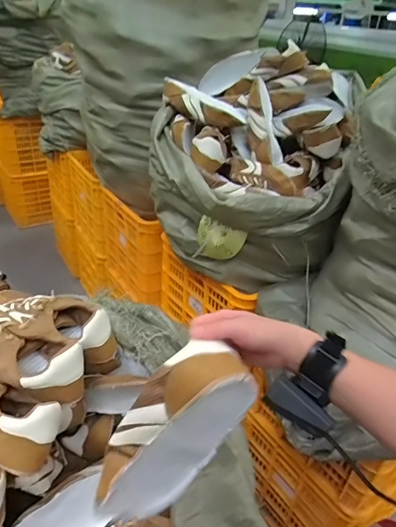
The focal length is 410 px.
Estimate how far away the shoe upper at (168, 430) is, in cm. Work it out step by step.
Opposite edges: (231, 348), (102, 513)
Real size ≈ 22.5 cm
Apparent size = √((231 − 102)² + (513 − 348)²) = 209 px
Distance from the camera = focal length × real size / apparent size = 410 × 22.5 / 209 = 44.1 cm
